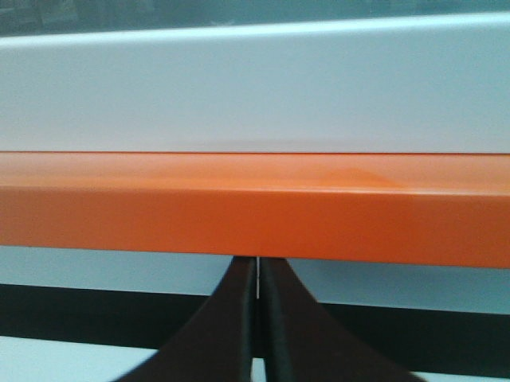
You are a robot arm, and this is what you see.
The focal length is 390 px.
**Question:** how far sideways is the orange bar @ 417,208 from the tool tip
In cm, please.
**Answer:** 4 cm to the right

